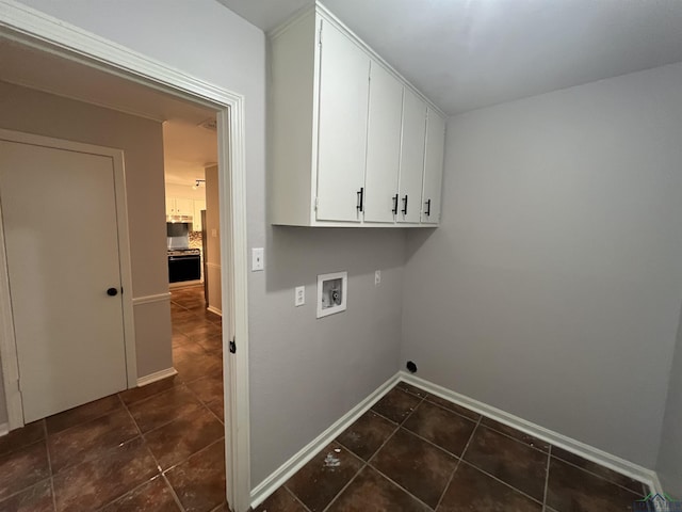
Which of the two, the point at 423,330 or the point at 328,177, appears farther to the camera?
the point at 423,330

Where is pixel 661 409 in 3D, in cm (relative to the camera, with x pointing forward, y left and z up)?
(165, -196, -94)

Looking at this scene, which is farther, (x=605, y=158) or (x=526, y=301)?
(x=526, y=301)

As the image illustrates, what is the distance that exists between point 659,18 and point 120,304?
387 cm

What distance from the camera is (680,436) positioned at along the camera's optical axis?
1.45 metres

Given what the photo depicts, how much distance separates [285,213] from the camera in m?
1.36

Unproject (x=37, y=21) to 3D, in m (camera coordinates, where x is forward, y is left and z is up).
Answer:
(0.79, 0.89, 0.69)

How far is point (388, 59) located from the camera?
1.55m

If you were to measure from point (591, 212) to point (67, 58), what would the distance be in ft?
8.91

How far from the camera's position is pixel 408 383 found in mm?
2693

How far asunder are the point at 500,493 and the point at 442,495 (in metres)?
0.35

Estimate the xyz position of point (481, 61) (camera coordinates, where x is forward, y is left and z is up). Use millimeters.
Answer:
(1550, -806, 1118)

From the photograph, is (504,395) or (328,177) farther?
(504,395)

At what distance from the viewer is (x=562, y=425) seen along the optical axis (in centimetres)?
195

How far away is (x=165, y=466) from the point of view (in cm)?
171

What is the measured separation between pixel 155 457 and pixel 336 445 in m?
1.20

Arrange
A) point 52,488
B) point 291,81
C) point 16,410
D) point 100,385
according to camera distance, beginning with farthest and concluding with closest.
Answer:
1. point 100,385
2. point 16,410
3. point 52,488
4. point 291,81

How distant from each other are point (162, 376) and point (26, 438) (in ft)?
3.01

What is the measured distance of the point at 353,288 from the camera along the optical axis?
6.78ft

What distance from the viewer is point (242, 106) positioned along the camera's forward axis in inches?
49.9

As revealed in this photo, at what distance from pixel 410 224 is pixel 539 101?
1.23m

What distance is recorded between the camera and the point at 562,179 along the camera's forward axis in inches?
73.1

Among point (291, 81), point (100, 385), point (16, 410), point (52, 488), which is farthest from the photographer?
point (100, 385)
